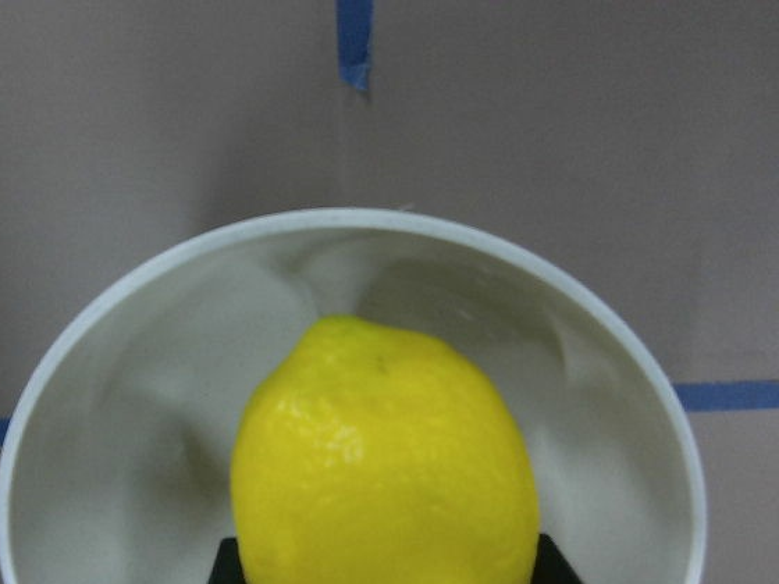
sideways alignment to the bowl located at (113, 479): 7.1 cm left
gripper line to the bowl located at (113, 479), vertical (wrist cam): 1.9 cm up
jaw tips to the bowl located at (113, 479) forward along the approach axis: 1.3 cm
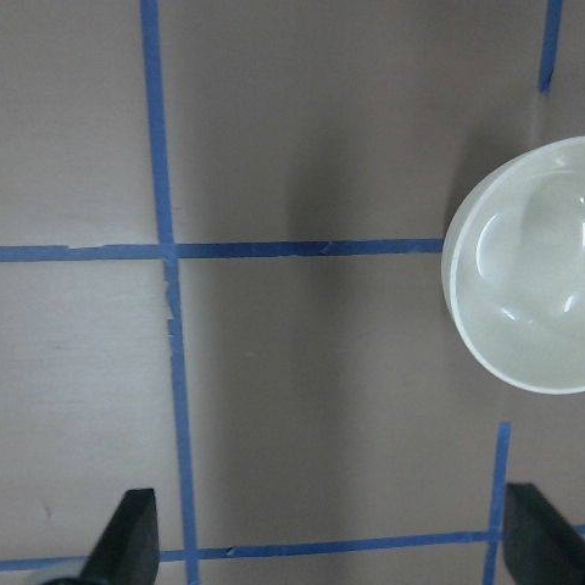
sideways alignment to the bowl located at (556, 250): 18.4 cm right
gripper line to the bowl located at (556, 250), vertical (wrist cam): 6.3 cm up
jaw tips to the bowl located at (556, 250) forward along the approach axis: 25.1 cm
